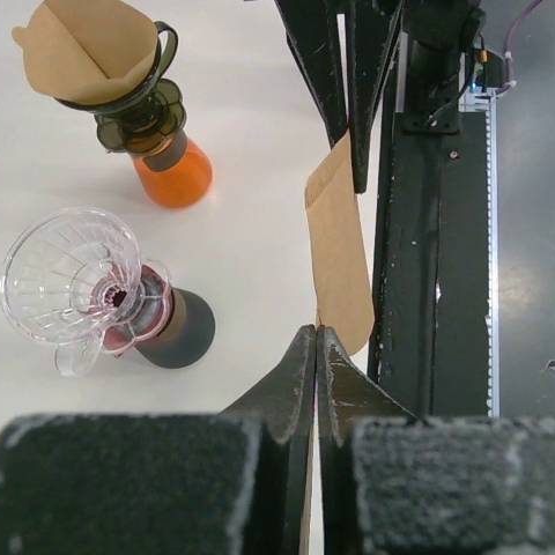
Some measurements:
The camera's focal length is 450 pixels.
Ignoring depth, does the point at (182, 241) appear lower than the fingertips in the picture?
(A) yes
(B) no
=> B
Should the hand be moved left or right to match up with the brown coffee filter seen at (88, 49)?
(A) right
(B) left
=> B
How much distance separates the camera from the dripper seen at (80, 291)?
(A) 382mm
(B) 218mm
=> A
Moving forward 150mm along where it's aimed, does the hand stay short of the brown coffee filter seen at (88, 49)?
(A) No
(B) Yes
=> B
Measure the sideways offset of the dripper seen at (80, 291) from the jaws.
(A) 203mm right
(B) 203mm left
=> B
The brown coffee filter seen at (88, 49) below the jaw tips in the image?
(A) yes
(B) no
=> B
